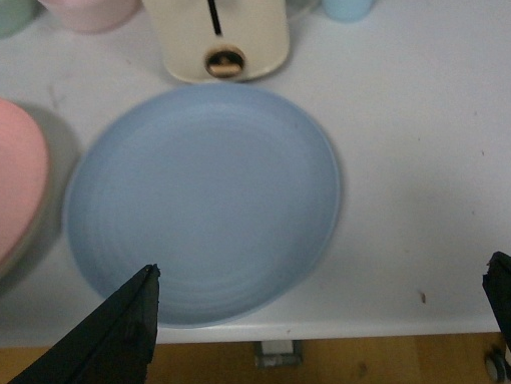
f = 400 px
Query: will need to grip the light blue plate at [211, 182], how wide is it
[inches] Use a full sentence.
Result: The width of the light blue plate at [211, 182] is 9.0 inches.
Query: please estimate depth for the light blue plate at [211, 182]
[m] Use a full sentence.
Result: The range from the camera to the light blue plate at [211, 182] is 0.362 metres.
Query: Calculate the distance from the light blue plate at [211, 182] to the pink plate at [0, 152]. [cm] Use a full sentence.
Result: A straight line from the light blue plate at [211, 182] to the pink plate at [0, 152] would be 21.5 centimetres long.
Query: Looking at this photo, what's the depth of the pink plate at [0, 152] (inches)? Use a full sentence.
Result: The pink plate at [0, 152] has a depth from the camera of 15.2 inches.
